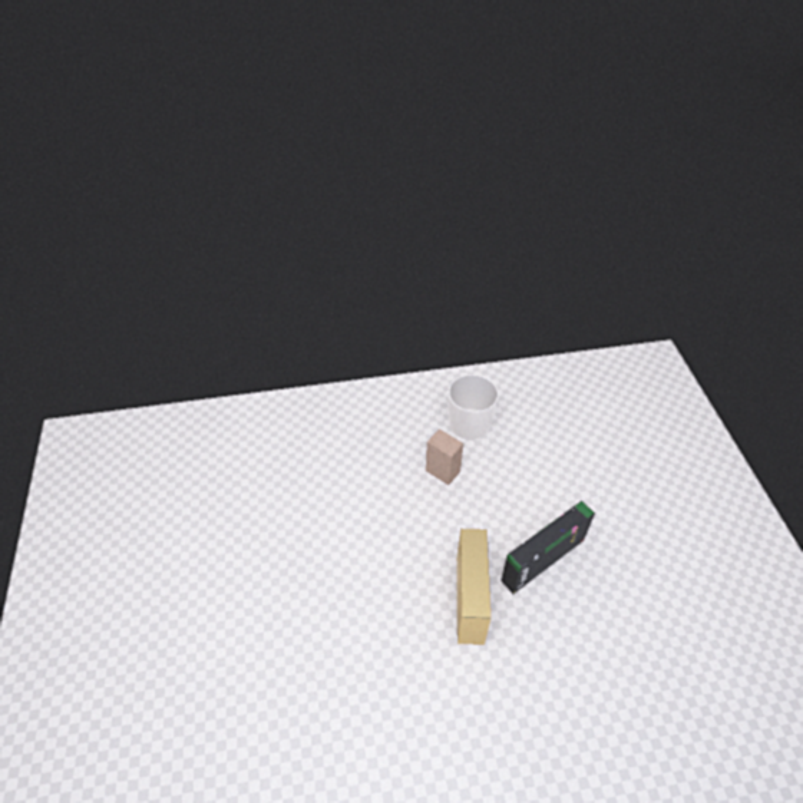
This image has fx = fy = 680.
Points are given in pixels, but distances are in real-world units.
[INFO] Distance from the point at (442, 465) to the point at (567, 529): 160 millimeters
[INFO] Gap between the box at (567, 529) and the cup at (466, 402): 153 millimeters
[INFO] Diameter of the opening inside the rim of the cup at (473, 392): 58 millimeters
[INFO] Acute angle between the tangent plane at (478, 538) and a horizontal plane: 0°
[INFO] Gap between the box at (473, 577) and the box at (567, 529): 19 millimeters
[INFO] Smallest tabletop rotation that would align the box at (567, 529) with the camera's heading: 53°
